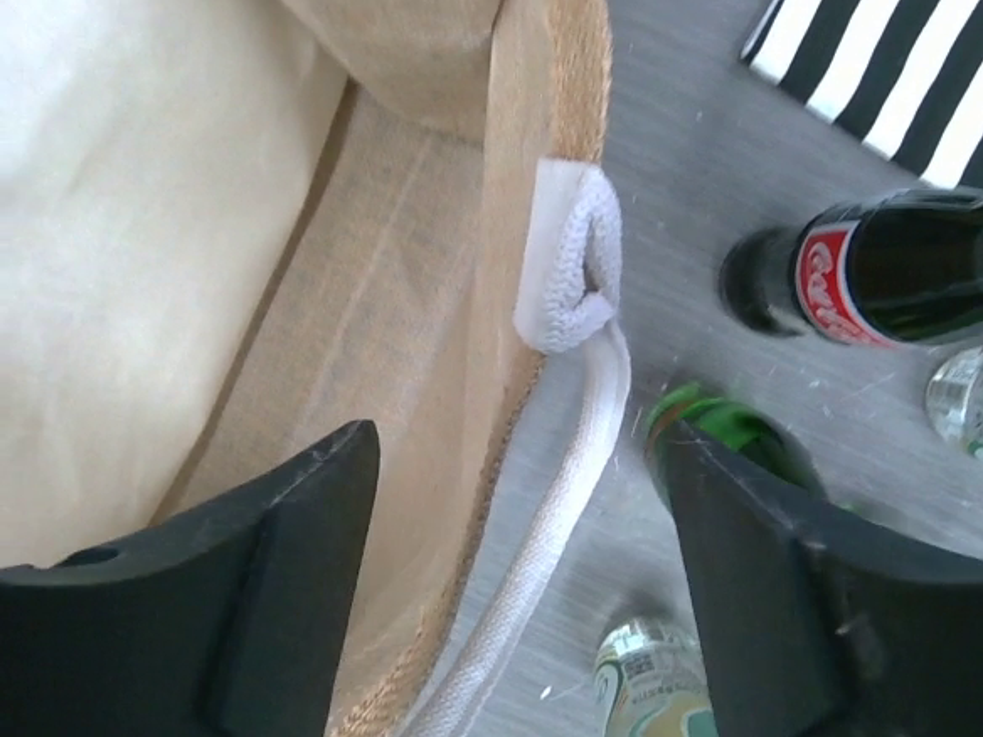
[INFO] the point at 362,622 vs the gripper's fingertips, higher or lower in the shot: lower
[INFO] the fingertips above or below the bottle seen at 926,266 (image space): below
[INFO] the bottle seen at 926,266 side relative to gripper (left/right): right
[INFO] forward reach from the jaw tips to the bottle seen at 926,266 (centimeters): 6.6
